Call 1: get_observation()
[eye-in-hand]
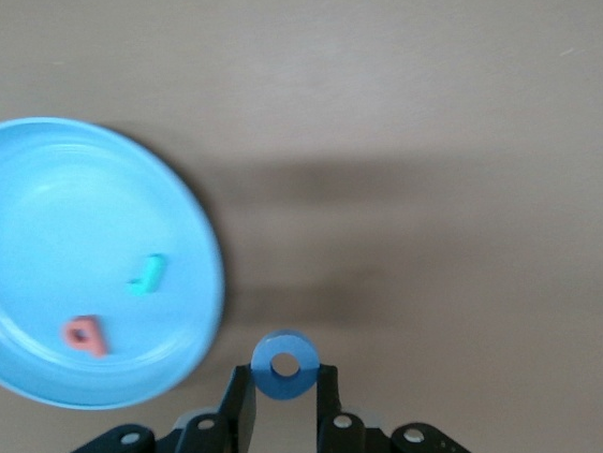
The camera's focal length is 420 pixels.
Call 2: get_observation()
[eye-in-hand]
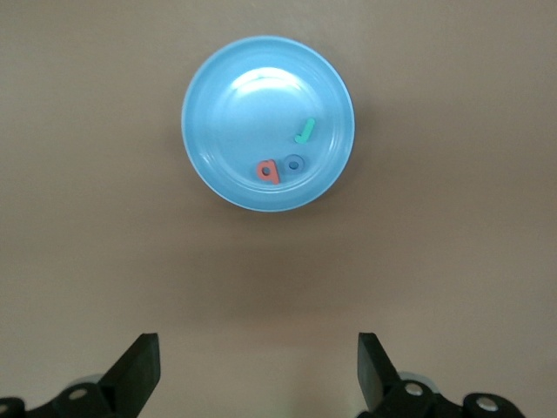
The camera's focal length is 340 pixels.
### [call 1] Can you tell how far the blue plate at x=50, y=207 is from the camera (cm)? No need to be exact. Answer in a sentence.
The image puts the blue plate at x=50, y=207 at a depth of 28 cm.

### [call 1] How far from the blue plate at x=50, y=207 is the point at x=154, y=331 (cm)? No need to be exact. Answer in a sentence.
Going straight from the point at x=154, y=331 to the blue plate at x=50, y=207 covers 11 cm.

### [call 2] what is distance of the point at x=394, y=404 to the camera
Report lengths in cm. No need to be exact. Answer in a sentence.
The point at x=394, y=404 lies at roughly 10 cm from the camera.

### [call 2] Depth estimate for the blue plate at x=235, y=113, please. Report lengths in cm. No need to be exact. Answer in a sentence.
The z-distance from the camera to the blue plate at x=235, y=113 is 39 cm.

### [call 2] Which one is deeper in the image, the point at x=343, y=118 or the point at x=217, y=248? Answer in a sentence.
Looking at the point at x=217, y=248 and the point at x=343, y=118, the one further back is the point at x=217, y=248.

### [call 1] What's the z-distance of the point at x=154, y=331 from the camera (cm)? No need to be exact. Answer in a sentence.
The estimated depth of the point at x=154, y=331 from the camera is 29 cm.

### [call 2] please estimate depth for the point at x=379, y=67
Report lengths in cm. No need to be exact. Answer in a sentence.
The z-distance from the camera to the point at x=379, y=67 is 38 cm.

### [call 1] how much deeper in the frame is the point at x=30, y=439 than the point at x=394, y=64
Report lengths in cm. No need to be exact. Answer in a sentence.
The point at x=30, y=439 is more remote from the camera than the point at x=394, y=64 by 8 cm.

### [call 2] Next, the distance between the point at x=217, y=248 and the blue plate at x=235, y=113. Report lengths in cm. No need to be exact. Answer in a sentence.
The direct distance between the point at x=217, y=248 and the blue plate at x=235, y=113 works out to 19 cm.

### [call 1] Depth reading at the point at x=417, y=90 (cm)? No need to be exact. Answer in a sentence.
The z-distance from the camera to the point at x=417, y=90 is 25 cm.

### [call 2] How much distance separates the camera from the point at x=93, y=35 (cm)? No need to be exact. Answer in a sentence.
The camera sees the point at x=93, y=35 at a depth of 37 cm.

